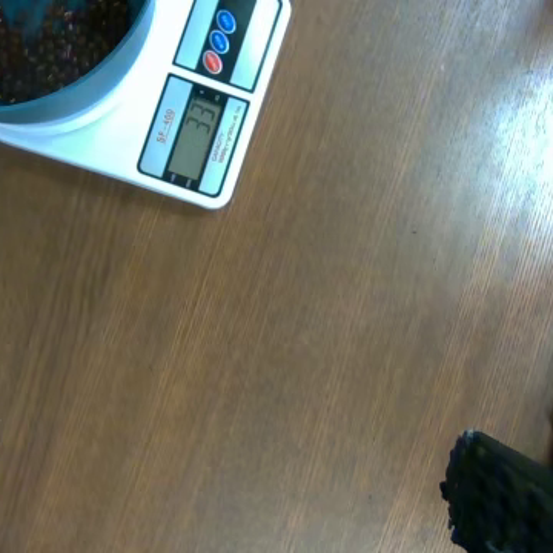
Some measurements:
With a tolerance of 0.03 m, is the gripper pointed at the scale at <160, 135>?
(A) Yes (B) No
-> B
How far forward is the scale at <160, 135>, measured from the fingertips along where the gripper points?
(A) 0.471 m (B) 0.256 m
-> B
